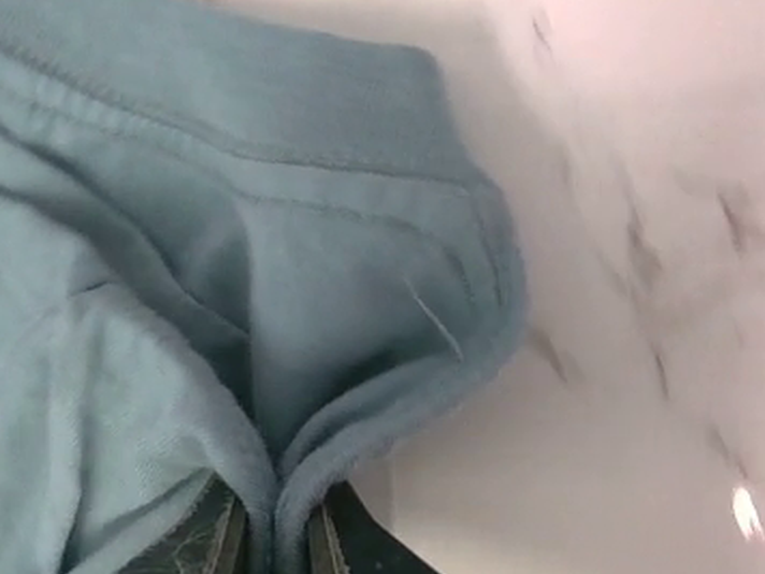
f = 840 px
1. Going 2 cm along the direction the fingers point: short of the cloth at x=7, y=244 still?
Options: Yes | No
Yes
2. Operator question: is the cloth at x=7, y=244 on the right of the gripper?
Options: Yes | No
No
